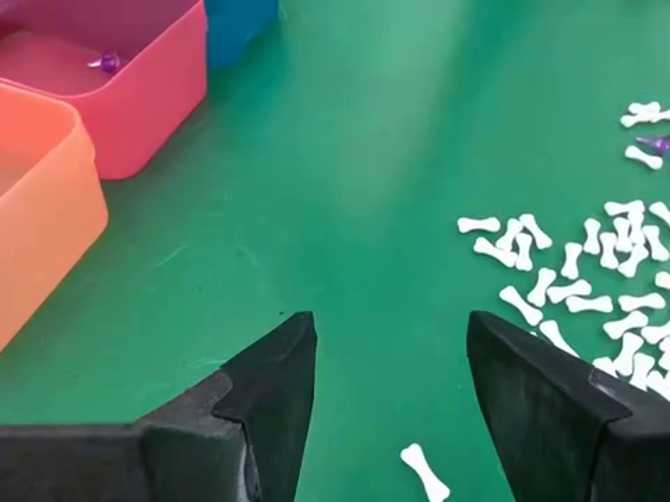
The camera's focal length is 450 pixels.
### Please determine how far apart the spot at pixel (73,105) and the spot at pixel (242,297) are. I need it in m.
That's roughly 0.124 m.

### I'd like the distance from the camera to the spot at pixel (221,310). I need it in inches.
About 9.3 in.

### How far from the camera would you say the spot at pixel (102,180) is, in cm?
Roughly 28.4 cm from the viewpoint.

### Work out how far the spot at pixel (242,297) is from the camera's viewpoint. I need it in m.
0.240 m or so.

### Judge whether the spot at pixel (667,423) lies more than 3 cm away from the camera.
yes

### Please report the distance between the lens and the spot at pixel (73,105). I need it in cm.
Approximately 22.2 cm.

